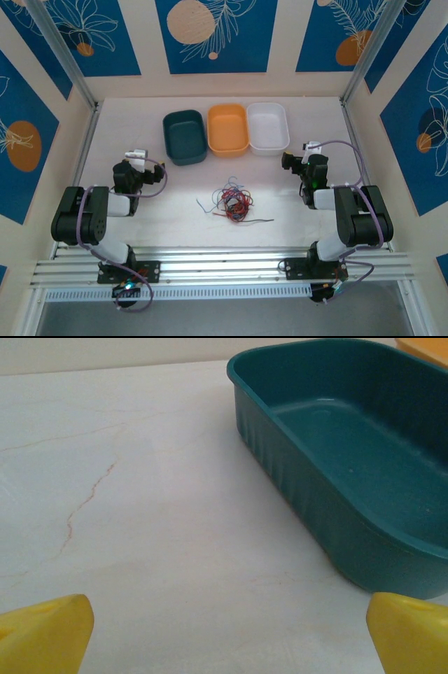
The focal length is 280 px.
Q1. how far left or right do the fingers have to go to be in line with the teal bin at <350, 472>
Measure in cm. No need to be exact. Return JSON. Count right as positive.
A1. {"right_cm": 10}

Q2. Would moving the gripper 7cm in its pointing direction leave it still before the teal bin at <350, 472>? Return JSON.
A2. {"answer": true}

